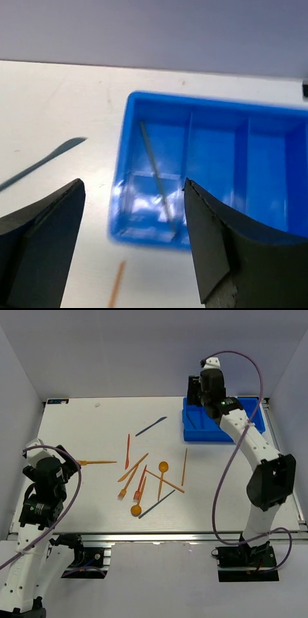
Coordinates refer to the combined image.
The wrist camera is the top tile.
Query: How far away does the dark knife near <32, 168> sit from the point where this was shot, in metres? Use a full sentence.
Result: Along the camera's viewing axis, the dark knife near <32, 168> is 0.400 m out.
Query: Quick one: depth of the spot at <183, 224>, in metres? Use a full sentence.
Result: The estimated depth of the spot at <183, 224> from the camera is 0.379 m.
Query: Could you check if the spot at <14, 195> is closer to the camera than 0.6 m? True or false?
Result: True
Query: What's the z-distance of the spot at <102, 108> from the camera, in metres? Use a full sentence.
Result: Along the camera's viewing axis, the spot at <102, 108> is 0.430 m out.
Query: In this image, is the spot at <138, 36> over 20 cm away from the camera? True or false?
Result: True
